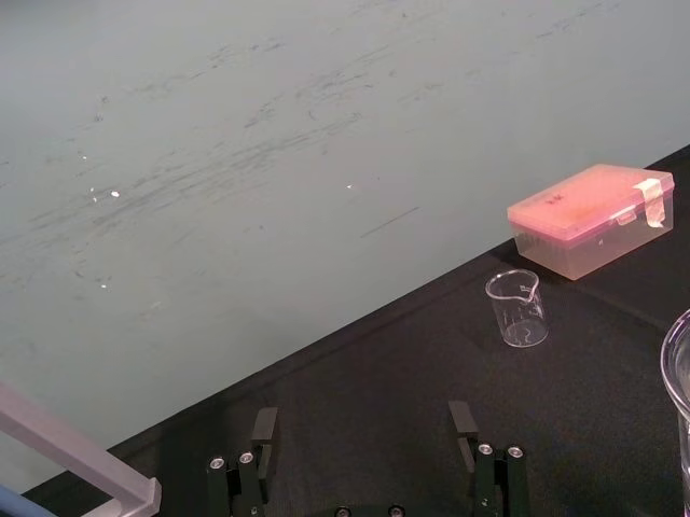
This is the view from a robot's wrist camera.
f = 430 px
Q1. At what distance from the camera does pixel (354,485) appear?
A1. 297 mm

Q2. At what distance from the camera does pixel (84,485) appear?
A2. 476 mm

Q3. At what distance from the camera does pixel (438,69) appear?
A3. 650 mm

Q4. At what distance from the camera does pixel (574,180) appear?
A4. 430 mm

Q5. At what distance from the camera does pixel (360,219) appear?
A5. 699 mm

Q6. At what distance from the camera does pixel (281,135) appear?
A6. 630 mm

